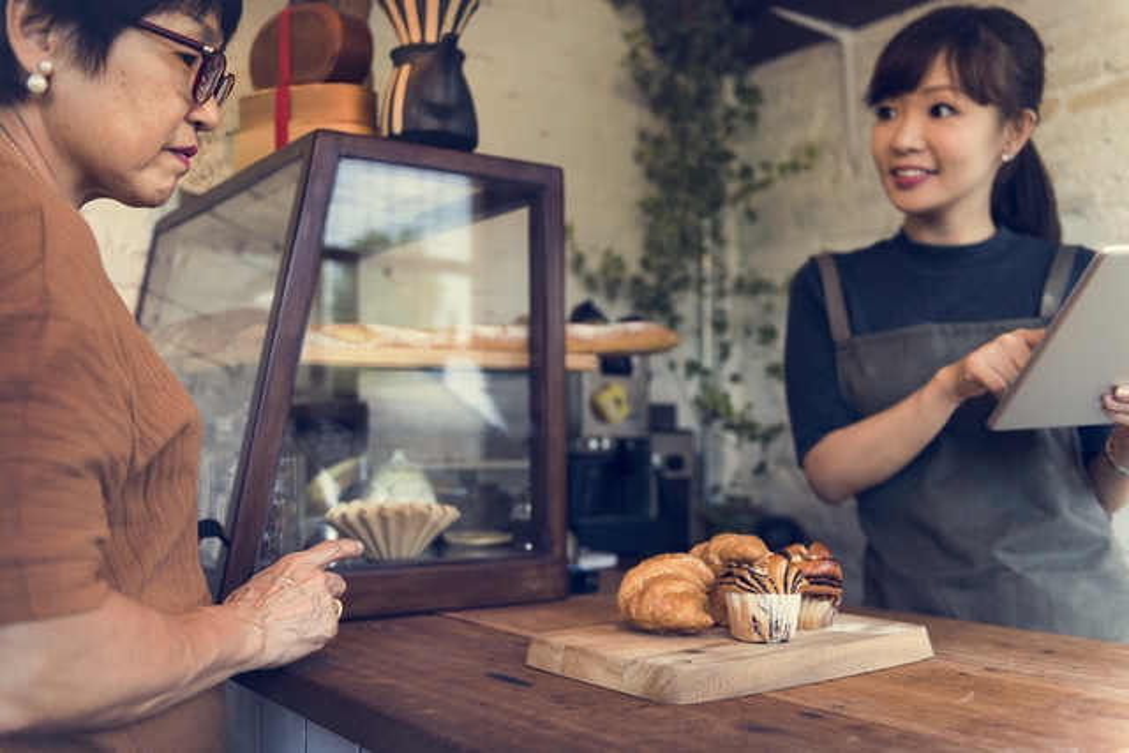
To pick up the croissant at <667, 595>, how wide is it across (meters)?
0.09

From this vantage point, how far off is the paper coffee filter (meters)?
1.87

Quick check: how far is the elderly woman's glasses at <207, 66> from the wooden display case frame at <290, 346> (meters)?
0.37

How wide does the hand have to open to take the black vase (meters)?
0.12

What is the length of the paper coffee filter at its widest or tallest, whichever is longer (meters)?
0.15

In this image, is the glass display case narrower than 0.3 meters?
No

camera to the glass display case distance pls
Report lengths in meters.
1.93

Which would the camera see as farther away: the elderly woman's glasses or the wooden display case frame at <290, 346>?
wooden display case frame

